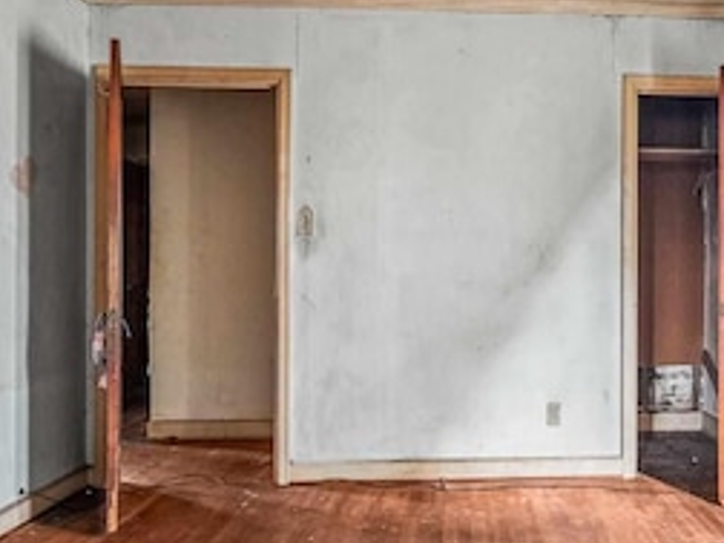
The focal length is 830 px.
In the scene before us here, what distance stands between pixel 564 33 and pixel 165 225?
3081mm

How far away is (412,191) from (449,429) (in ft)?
4.40

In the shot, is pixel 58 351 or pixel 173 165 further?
pixel 173 165

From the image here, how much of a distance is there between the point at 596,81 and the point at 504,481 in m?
2.29

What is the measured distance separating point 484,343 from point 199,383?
2273mm

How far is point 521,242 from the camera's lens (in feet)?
15.1

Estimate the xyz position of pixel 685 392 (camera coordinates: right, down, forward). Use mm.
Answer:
(2276, 854, 5544)

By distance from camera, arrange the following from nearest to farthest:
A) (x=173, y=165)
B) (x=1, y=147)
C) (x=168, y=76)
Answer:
(x=1, y=147)
(x=168, y=76)
(x=173, y=165)

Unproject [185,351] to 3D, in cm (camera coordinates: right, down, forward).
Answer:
(-114, 55, 605)

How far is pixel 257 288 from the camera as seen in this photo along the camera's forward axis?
601 centimetres

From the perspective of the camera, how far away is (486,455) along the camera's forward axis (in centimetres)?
461

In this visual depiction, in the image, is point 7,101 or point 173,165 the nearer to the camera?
point 7,101

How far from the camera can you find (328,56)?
4.69 metres

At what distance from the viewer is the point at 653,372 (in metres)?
5.55

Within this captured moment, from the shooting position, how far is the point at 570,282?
455 cm

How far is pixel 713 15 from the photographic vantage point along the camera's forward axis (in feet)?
14.5

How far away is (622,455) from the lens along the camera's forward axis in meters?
4.49

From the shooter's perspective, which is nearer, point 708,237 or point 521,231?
point 521,231

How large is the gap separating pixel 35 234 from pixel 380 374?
184 cm

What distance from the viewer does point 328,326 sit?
4715mm

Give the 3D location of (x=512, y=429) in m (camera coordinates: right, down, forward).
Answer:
(0.86, 0.89, 4.59)

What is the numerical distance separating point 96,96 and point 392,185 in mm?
1679

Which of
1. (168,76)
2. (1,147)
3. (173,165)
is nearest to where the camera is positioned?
(1,147)
